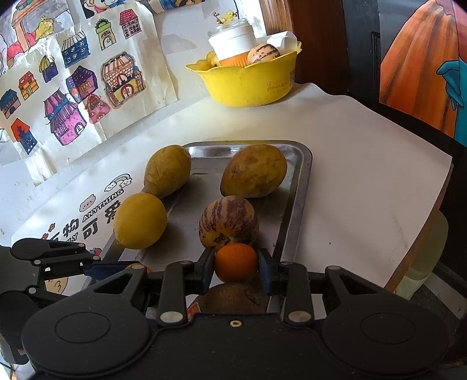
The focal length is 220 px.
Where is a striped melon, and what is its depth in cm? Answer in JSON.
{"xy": [229, 219], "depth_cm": 16.7}
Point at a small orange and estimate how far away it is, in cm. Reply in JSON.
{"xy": [235, 262], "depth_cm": 12.5}
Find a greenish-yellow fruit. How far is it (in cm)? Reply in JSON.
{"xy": [169, 167], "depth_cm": 24.4}
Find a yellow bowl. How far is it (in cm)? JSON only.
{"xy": [260, 83], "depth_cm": 31.9}
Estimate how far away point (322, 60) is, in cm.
42.8
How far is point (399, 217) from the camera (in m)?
0.179
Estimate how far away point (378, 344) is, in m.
0.039
